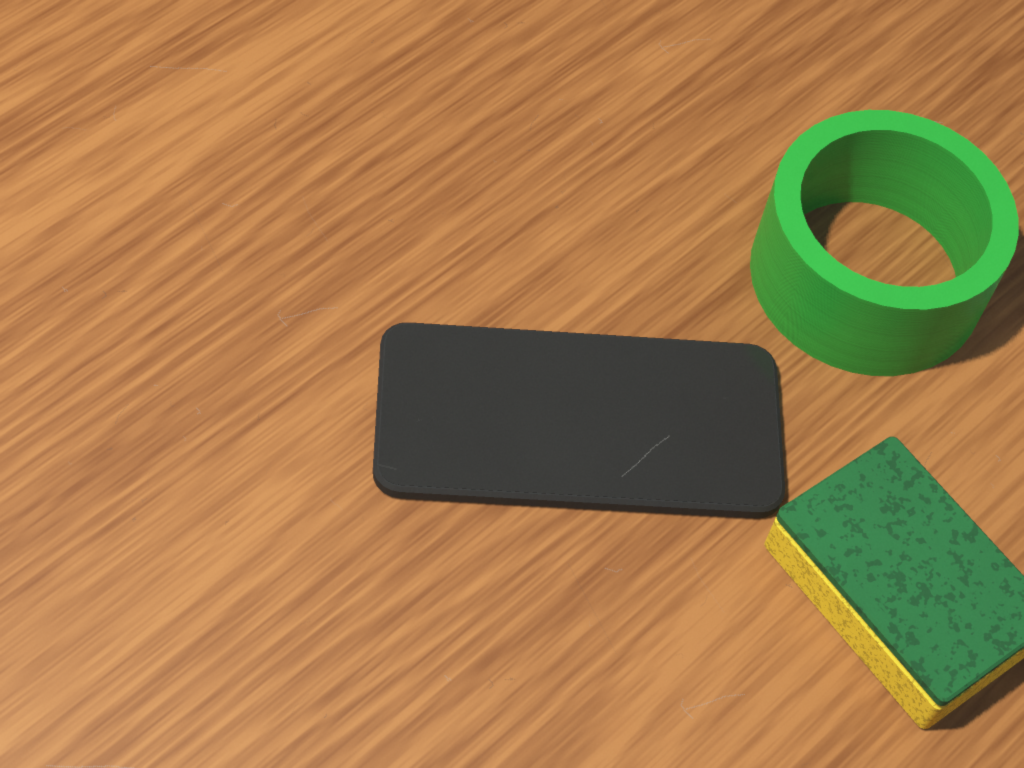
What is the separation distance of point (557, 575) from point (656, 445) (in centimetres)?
6.5

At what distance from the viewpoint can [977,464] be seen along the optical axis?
749 mm

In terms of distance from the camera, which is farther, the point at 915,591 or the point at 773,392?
the point at 773,392

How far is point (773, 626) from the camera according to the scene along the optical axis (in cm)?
70.5

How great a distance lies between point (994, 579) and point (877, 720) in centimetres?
6.6

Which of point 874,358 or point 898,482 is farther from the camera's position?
point 874,358

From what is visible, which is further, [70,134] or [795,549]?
[70,134]

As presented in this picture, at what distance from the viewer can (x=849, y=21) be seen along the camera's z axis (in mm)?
865

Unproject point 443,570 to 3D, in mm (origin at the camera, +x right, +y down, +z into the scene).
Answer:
(-25, 68, 704)

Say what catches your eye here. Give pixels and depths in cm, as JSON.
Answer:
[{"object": "phone", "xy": [578, 421], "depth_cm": 73.3}]

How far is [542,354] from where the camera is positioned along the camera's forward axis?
0.75 m

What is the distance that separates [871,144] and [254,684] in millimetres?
327

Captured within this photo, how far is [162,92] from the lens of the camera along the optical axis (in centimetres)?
80.8

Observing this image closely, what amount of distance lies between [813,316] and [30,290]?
0.30 m

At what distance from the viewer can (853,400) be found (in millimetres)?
759

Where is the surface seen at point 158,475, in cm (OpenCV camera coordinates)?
(-13.1, 3.4, 71.4)

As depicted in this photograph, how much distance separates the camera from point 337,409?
2.414 ft

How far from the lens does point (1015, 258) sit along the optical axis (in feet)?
2.64
